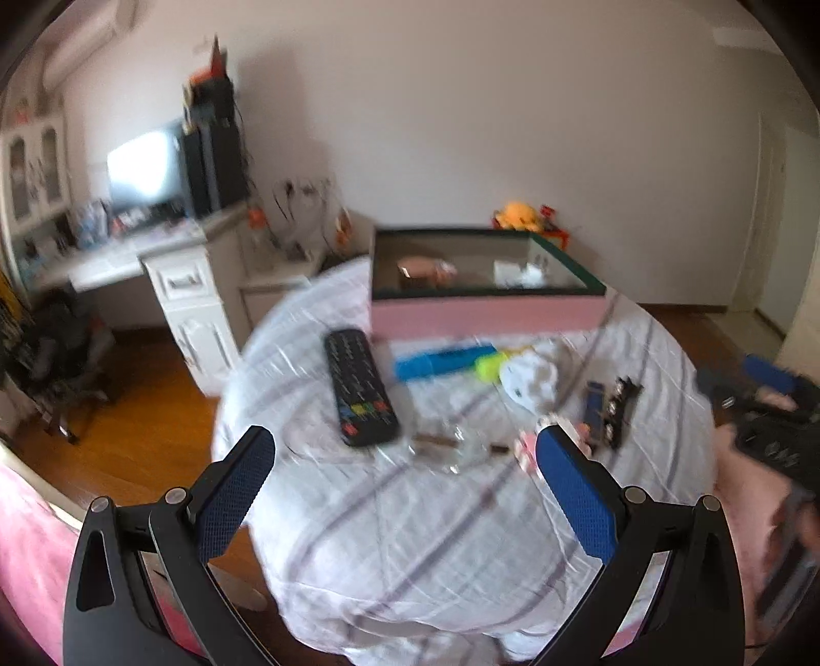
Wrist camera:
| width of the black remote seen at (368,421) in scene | 41 mm |
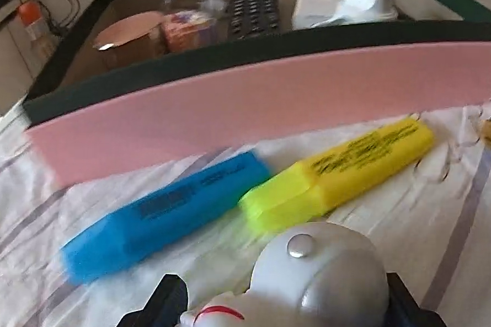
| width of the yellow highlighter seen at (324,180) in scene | 24 mm |
